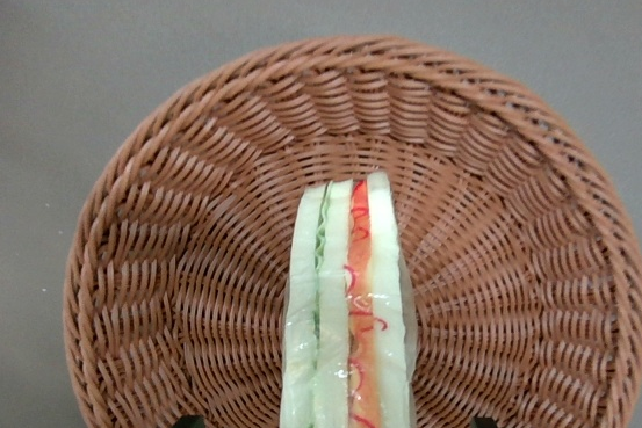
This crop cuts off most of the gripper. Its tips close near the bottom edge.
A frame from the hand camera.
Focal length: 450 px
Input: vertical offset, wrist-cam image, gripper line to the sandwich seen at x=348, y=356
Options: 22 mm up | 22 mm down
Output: 22 mm up
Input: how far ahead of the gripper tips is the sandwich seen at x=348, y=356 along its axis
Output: 9 mm
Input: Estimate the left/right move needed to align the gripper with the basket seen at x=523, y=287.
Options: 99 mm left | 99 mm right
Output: 99 mm right
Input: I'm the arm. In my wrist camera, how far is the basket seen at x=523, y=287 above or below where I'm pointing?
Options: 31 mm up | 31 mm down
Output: 31 mm up
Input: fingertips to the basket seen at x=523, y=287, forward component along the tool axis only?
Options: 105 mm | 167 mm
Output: 105 mm
